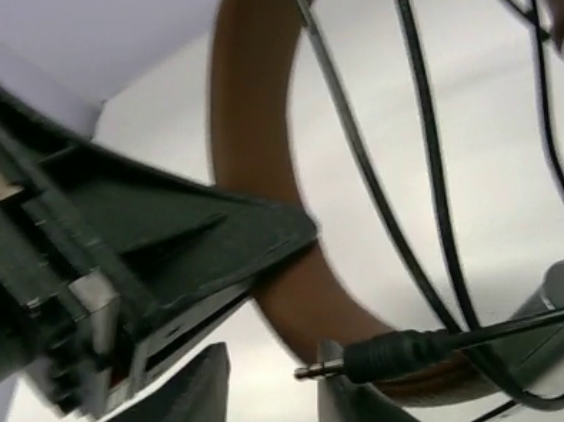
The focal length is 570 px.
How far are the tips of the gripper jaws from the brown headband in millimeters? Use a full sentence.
The brown headband lies roughly 29 millimeters from the fingertips.
